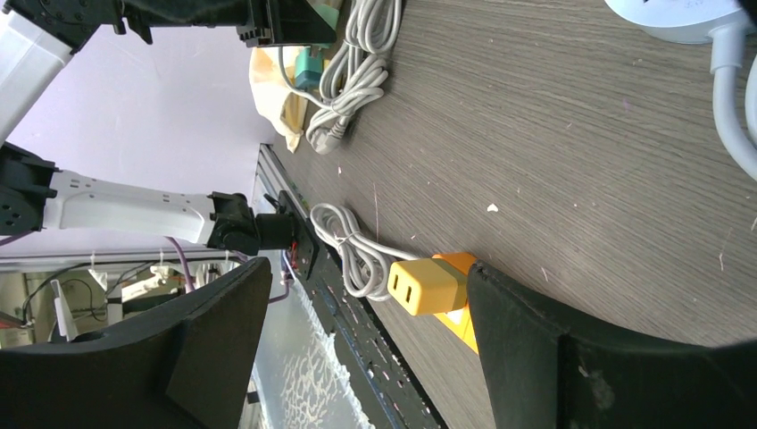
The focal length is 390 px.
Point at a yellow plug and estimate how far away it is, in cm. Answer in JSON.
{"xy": [427, 283], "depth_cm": 25.7}
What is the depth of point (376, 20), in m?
0.40
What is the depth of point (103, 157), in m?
0.77
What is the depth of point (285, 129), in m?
0.64
